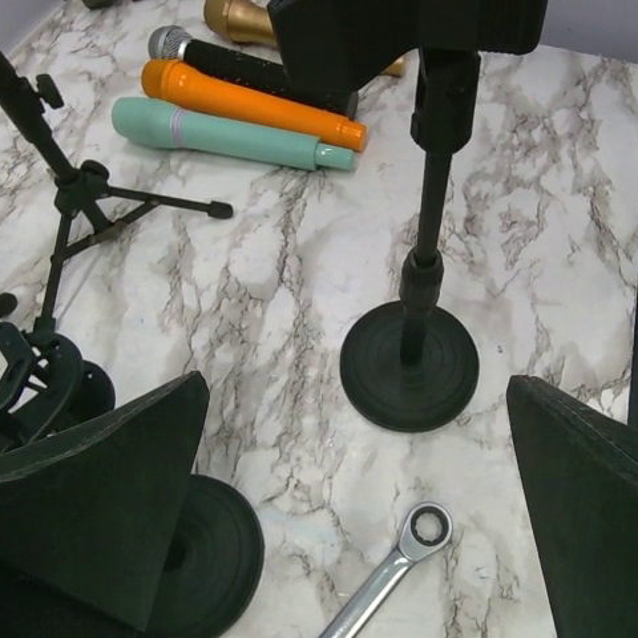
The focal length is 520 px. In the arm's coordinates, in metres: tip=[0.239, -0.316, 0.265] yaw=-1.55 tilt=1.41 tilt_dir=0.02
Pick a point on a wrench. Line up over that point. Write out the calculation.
Wrench: at (412, 548)
Spot straight below the gripper: (372, 533)
Gap right in the image ≈ 0.027 m
Gap up in the image ≈ -0.011 m
Image right, in the arm's axes = (cos(yaw), sin(yaw)) = (cos(-1.55), sin(-1.55)) = (0.021, -1.000)
Image up, in the arm's axes = (-sin(yaw), cos(yaw)) = (1.000, 0.021)
Move = gap right × image right + gap up × image up = 0.027 × (0.021, -1.000) + (-0.011) × (1.000, 0.021) = (-0.010, -0.027) m
Target = tip + move = (0.239, -0.316) + (-0.010, -0.027) = (0.229, -0.343) m
Distance to move = √((-0.010)² + (-0.027)²) = 0.029 m
Lined up before the move (within 0.02 m)? 0.029 ≥ 0.02, so no
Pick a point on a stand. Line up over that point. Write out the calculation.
Stand: at (410, 359)
Spot straight below the gripper: (372, 533)
Gap right in the image ≈ 0.027 m
Gap up in the image ≈ 0.119 m
Image right, in the arm's axes = (cos(yaw), sin(yaw)) = (cos(-1.55), sin(-1.55)) = (0.021, -1.000)
Image up, in the arm's axes = (-sin(yaw), cos(yaw)) = (1.000, 0.021)
Move = gap right × image right + gap up × image up = 0.027 × (0.021, -1.000) + 0.119 × (1.000, 0.021) = (0.120, -0.025) m
Target = tip + move = (0.239, -0.316) + (0.120, -0.025) = (0.359, -0.341) m
Distance to move = √(0.120² + (-0.025)²) = 0.123 m
Lined up before the move (within 0.02 m)? 0.123 ≥ 0.02, so no
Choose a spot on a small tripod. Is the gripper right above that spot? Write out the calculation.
Small tripod: at (81, 186)
Spot straight below the gripper: (372, 533)
Gap right in the image ≈ -0.231 m
Gap up in the image ≈ 0.243 m
Image right, in the arm's axes = (cos(yaw), sin(yaw)) = (cos(-1.55), sin(-1.55)) = (0.021, -1.000)
Image up, in the arm's axes = (-sin(yaw), cos(yaw)) = (1.000, 0.021)
Move = gap right × image right + gap up × image up = -0.231 × (0.021, -1.000) + 0.243 × (1.000, 0.021) = (0.238, 0.236) m
Target = tip + move = (0.239, -0.316) + (0.238, 0.236) = (0.477, -0.080) m
Distance to move = √(0.238² + 0.236²) = 0.335 m
Lined up (within 0.02 m)? 0.335 ≥ 0.02, so no
